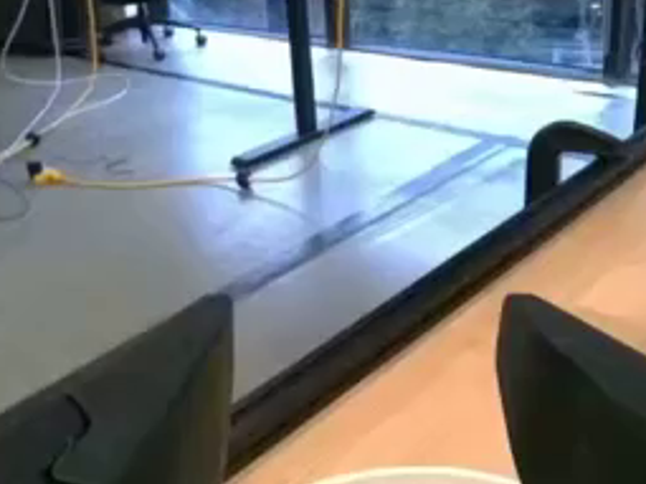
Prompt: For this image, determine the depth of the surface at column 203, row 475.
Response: From the lens, the surface at column 203, row 475 is about 8.6 cm away.

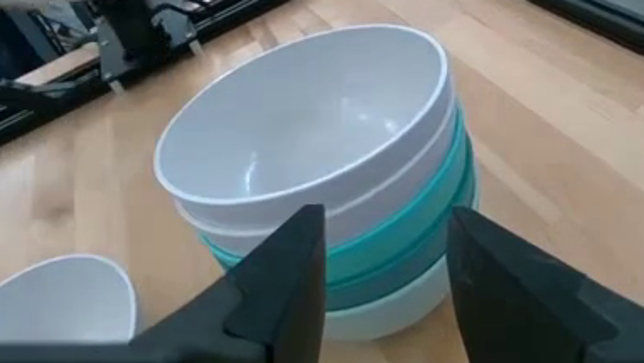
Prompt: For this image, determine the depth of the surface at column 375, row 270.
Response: From the lens, the surface at column 375, row 270 is about 24.0 cm away.

